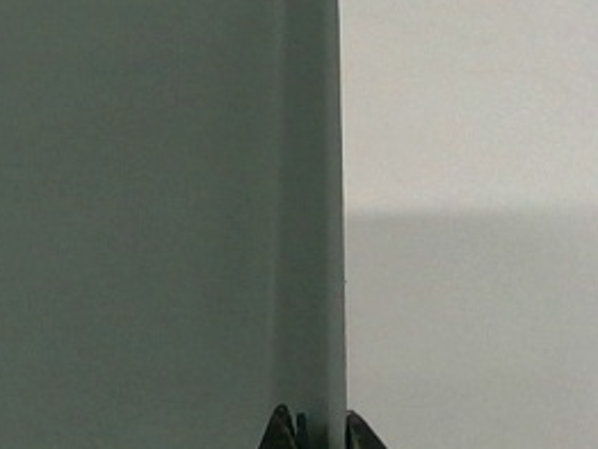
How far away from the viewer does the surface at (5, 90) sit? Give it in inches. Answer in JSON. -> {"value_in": 5.7}
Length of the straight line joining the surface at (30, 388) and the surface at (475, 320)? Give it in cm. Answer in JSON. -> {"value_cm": 17.0}
